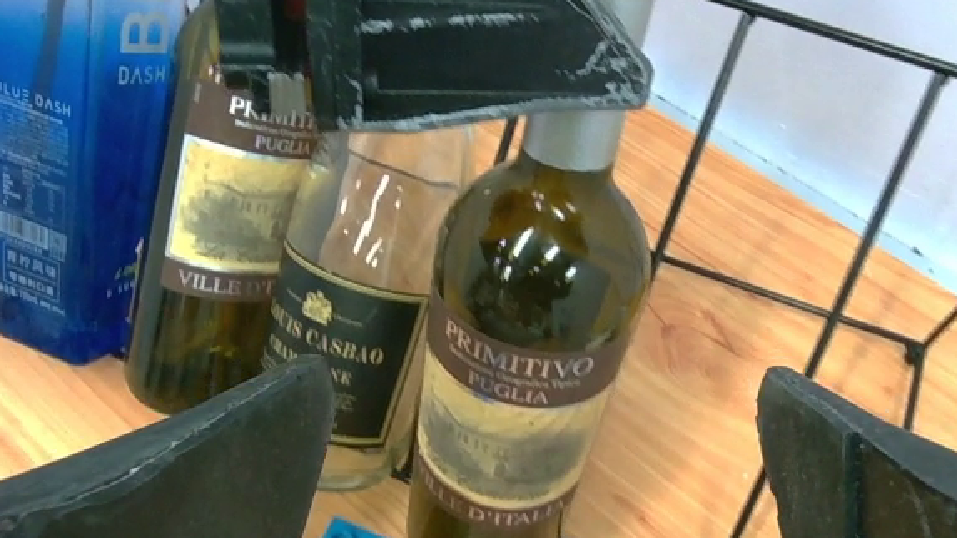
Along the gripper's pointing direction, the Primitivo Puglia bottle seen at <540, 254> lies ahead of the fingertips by 6.6 cm.
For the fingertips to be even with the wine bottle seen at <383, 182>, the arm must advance 15.3 cm.
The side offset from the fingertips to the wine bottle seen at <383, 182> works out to 7.6 cm to the left.
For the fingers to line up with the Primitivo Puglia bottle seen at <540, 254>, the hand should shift 0.4 cm to the left.
